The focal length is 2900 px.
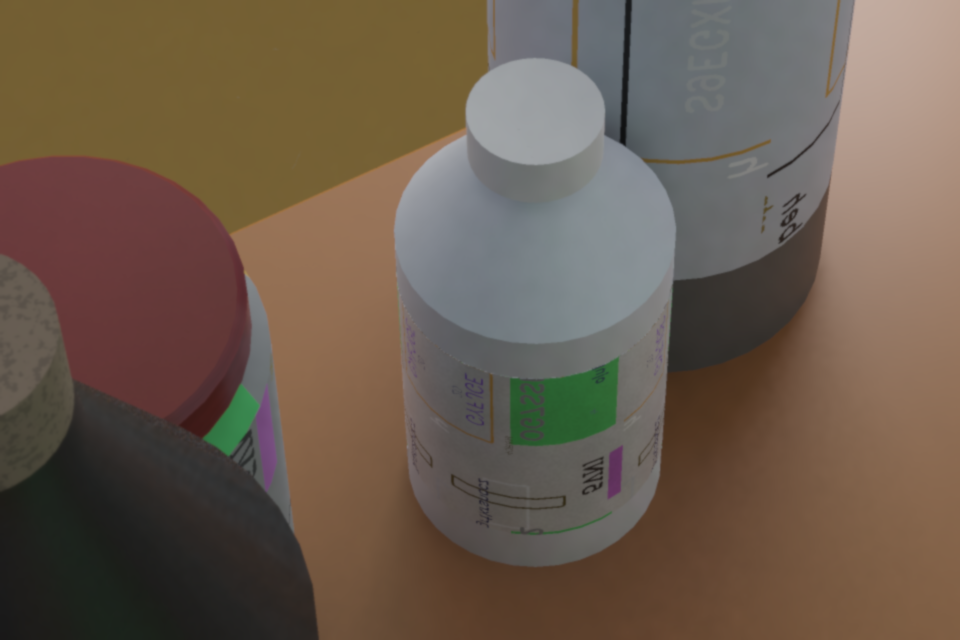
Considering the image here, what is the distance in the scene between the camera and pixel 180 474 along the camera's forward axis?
42.0 centimetres

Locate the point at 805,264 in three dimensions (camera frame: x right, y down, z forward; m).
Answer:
(0.084, -0.014, 0.747)

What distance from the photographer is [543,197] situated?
62.6 centimetres

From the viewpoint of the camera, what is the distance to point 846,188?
0.786 meters

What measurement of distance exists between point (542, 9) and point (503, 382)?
3.35 inches

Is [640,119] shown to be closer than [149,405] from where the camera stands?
No

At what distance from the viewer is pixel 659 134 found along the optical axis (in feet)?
2.209

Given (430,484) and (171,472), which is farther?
(430,484)

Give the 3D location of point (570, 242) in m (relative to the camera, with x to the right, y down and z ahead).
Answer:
(0.020, -0.017, 0.634)

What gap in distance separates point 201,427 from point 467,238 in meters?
0.086

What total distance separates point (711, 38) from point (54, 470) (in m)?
0.293

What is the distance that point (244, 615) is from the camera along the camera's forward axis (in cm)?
42.3

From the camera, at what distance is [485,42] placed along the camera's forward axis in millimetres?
2033

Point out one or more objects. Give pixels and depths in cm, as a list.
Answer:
- bottle (534, 322): 63.9 cm

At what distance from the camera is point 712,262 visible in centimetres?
71.5

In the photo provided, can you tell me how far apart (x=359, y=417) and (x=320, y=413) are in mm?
10

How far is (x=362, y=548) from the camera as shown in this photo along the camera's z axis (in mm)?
721

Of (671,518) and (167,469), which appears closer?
(167,469)
